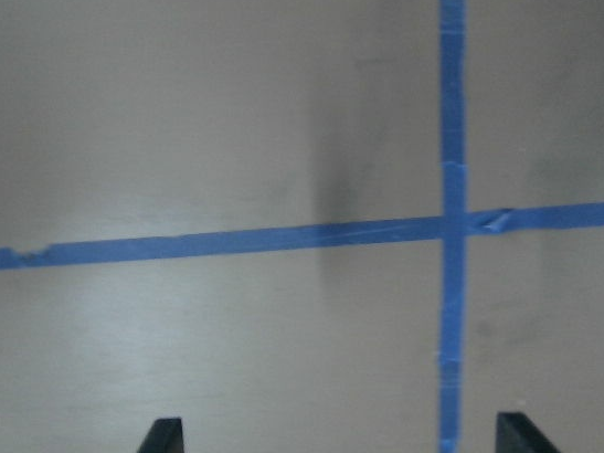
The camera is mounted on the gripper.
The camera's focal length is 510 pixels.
The camera is separated from pixel [127, 334] by 0.221 metres.
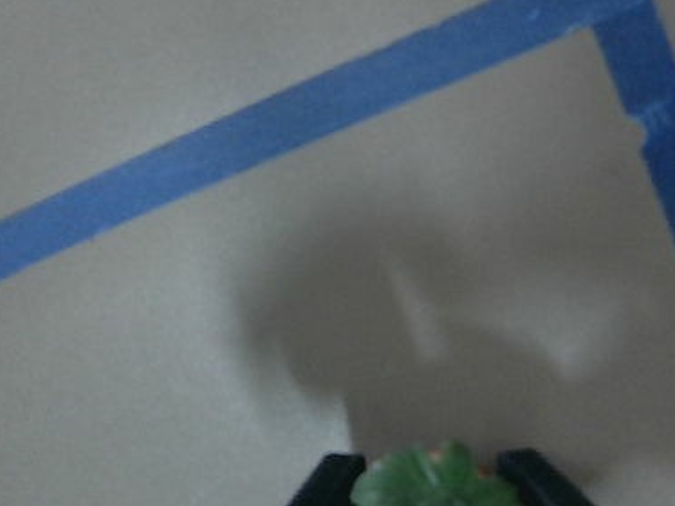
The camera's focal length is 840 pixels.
The camera is separated from pixel [148, 259] by 0.154 metres.
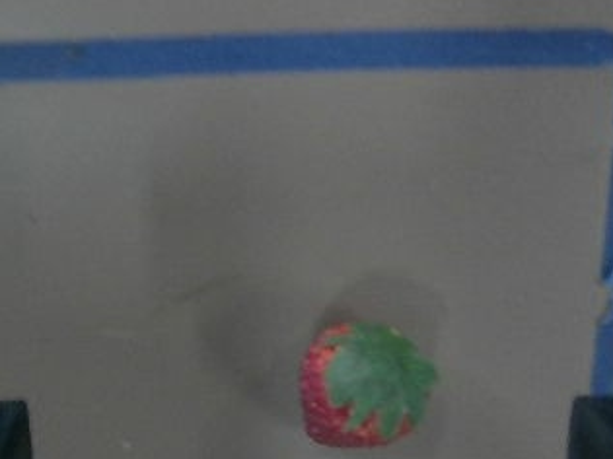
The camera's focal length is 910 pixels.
The camera is separated from pixel [158, 164] by 0.223 metres.
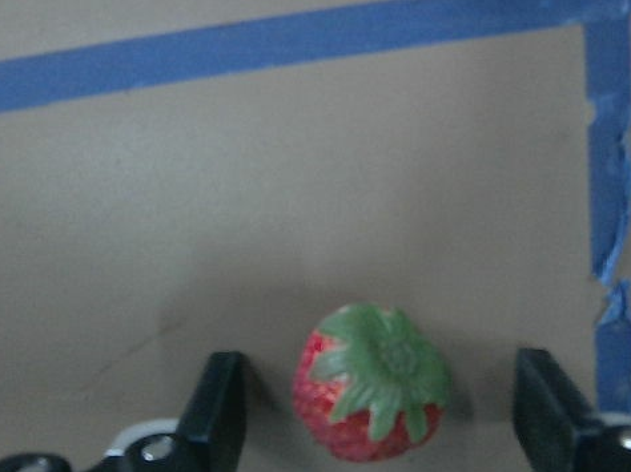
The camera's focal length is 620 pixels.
The camera is separated from pixel [192, 107] by 0.131 metres.
